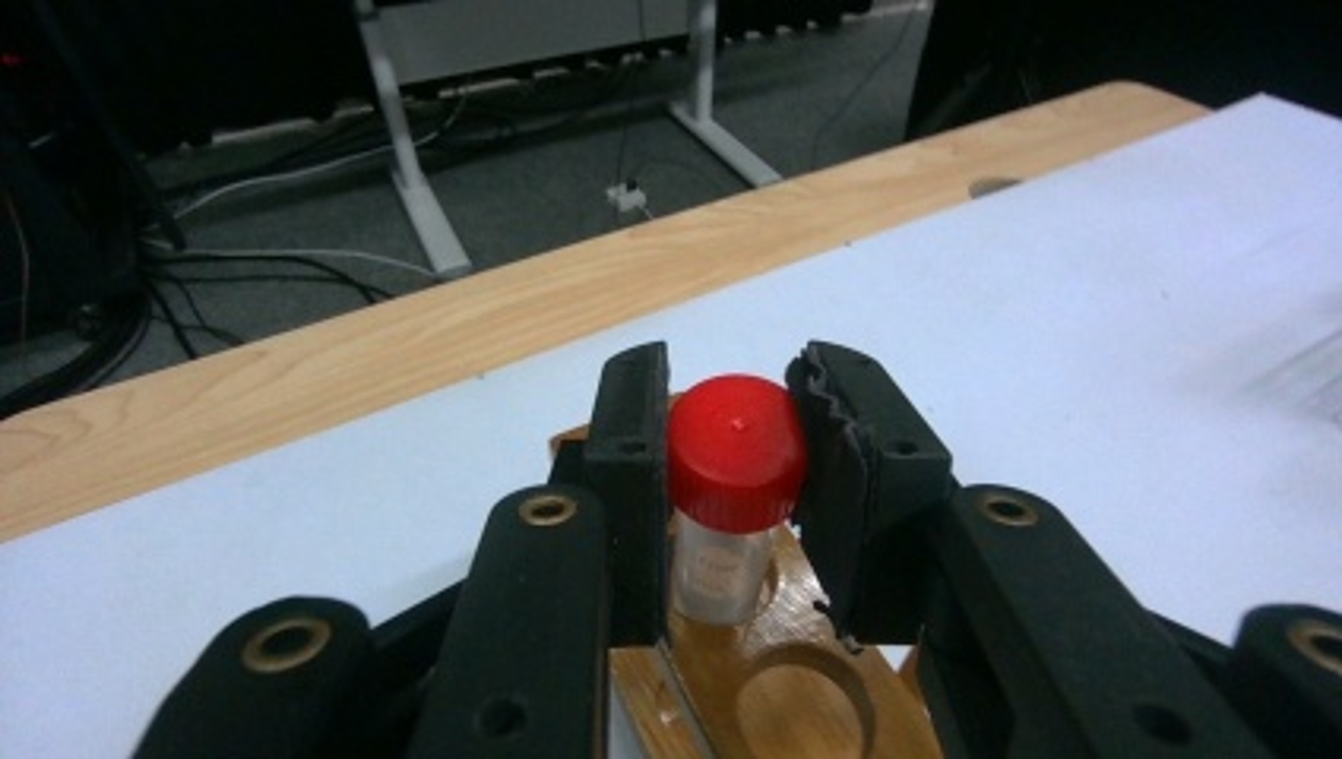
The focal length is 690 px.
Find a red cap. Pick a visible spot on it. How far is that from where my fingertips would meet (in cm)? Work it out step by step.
Where the fingertips would meet: pixel (729, 426), depth ≈ 11.4 cm
Red cap: pixel (732, 428), depth ≈ 9.2 cm
Ahead = object depth - fingertip depth = 9.2 - 11.4 = -2.2 cm
Right of the fingertips ≈ -0.1 cm
Down from the fingertips ≈ -0.1 cm
Straight-line distance = √(ahead² + right² + down²) = √((-2.2)² + (-0.1)² + (-0.1)²) = 2.2 cm
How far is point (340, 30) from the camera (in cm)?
170.2
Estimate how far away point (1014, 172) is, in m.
0.460
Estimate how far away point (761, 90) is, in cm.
201.0
